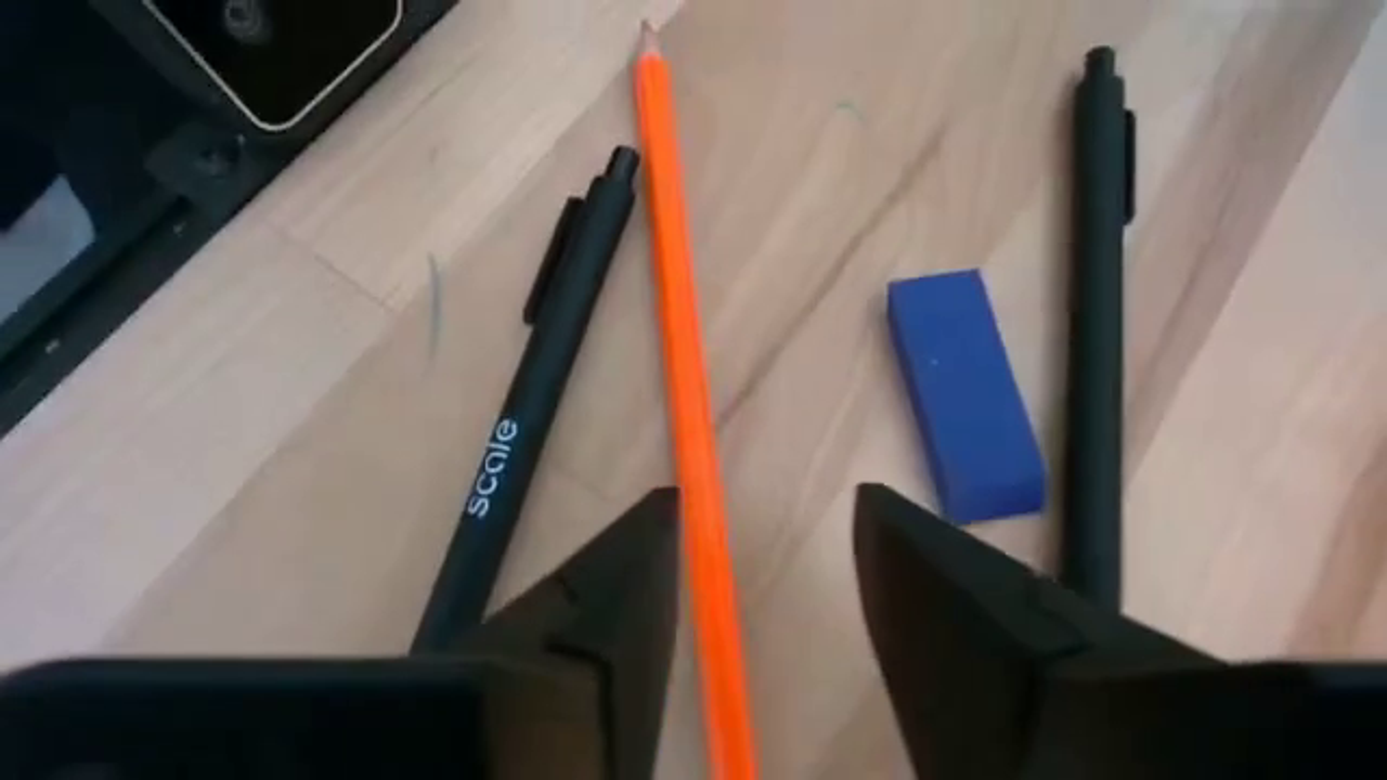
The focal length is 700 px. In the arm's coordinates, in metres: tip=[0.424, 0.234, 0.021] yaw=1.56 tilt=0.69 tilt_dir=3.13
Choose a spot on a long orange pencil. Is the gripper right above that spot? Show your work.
Long orange pencil: at (692, 412)
Going straight down, the gripper lands at: (751, 534)
Error right in the picture ≈ -0.011 m
Error up in the picture ≈ 0.022 m
Picture right, in the arm's axes = (cos(yaw), sin(yaw)) = (cos(1.56), sin(1.56)) = (0.011, 1.000)
Picture up, in the arm's axes = (-sin(yaw), cos(yaw)) = (-1.000, 0.011)
Move = error right × picture right + error up × picture up = -0.011 × (0.011, 1.000) + 0.022 × (-1.000, 0.011) = (-0.022, -0.011) m
Goal = tip + move = (0.424, 0.234) + (-0.022, -0.011) = (0.402, 0.223) m
Distance to move = √((-0.022)² + (-0.011)²) = 0.025 m
Lined up (within 0.02 m)? 0.025 ≥ 0.02, so no
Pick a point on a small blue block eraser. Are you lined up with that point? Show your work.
Small blue block eraser: at (967, 395)
Going straight down, the gripper lands at: (751, 534)
Error right in the picture ≈ 0.042 m
Error up in the picture ≈ 0.025 m
Picture right, in the arm's axes = (cos(yaw), sin(yaw)) = (cos(1.56), sin(1.56)) = (0.011, 1.000)
Picture up, in the arm's axes = (-sin(yaw), cos(yaw)) = (-1.000, 0.011)
Move = error right × picture right + error up × picture up = 0.042 × (0.011, 1.000) + 0.025 × (-1.000, 0.011) = (-0.025, 0.042) m
Goal = tip + move = (0.424, 0.234) + (-0.025, 0.042) = (0.399, 0.276) m
Distance to move = √((-0.025)² + 0.042²) = 0.049 m
Lined up (within 0.02 m)? 0.049 ≥ 0.02, so no
